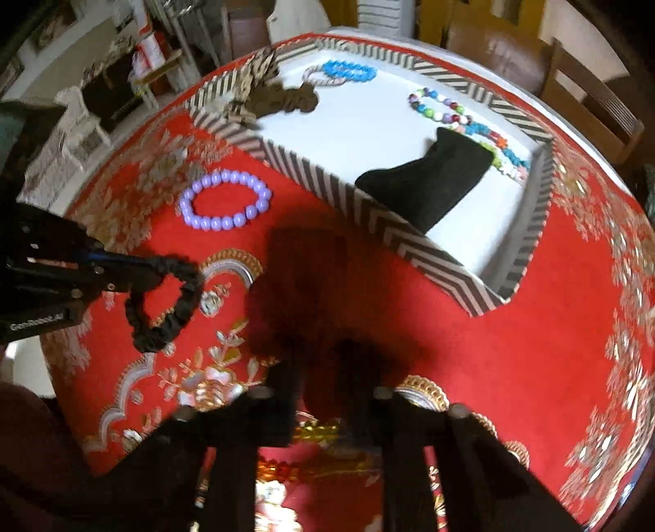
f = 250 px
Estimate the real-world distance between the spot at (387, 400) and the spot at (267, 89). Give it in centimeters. roughly 29.3 centimeters
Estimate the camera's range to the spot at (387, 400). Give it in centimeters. roughly 7.5 centimeters
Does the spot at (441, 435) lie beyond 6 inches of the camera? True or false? false
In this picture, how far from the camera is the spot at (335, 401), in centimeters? roughly 12.4 centimeters
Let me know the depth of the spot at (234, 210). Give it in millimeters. roughly 172 millimeters
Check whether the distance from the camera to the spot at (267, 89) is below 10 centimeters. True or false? false
